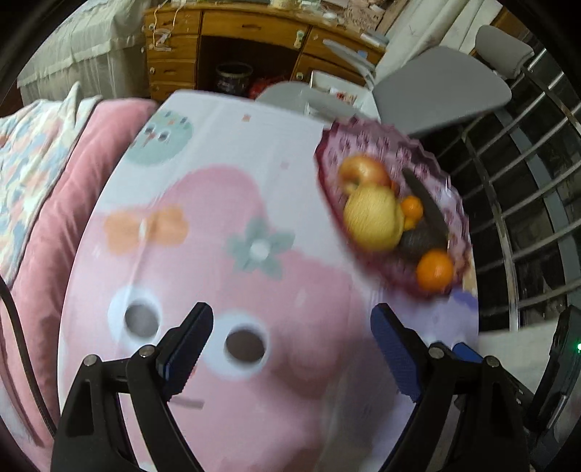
Tell me the distance from the camera to the point at (x=263, y=291).
a. 22.8 centimeters b. 45.2 centimeters
-> a.
Estimate the real-world distance between the point at (x=349, y=221) and the point at (x=277, y=434).
a. 65.8 centimeters b. 110.4 centimeters c. 39.2 centimeters d. 23.3 centimeters
-> d.
How far apart are the point at (x=263, y=291) and the point at (x=291, y=88) in real space, point to point?
a. 80.4 centimeters b. 124.6 centimeters
-> a.
